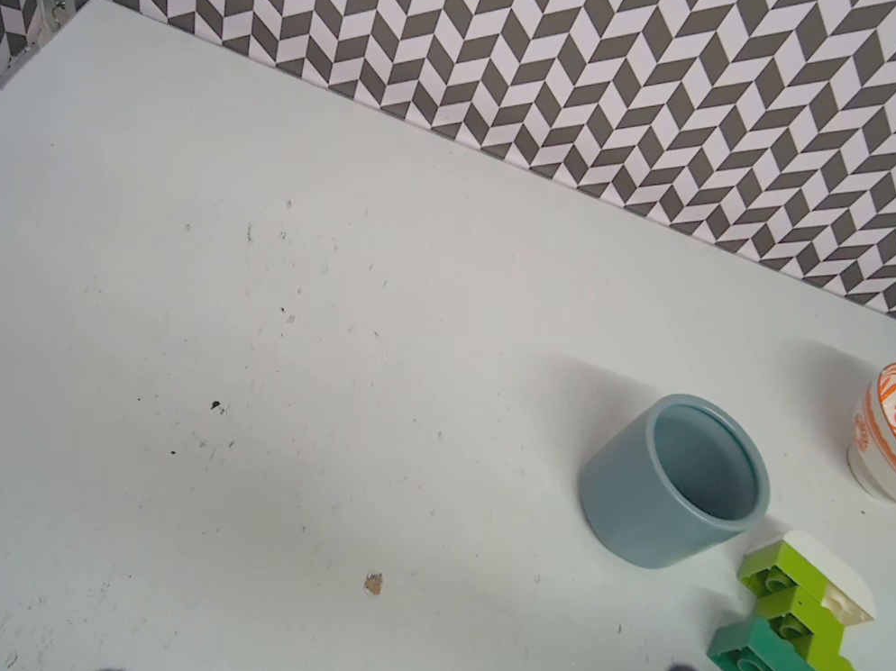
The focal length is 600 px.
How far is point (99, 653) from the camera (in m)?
0.271
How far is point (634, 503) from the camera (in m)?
0.336
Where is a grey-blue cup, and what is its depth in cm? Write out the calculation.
Location: (649, 466)
Endpoints: (605, 544), (744, 432)
Span in pixels = √((744 - 605)² + (544 - 432)²) = 179 px
Actual span ≈ 10.0 cm
Distance = focal length × actual span / span in pixels = 600 × 10.0 / 179 = 33.5 cm
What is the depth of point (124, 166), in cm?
43.6
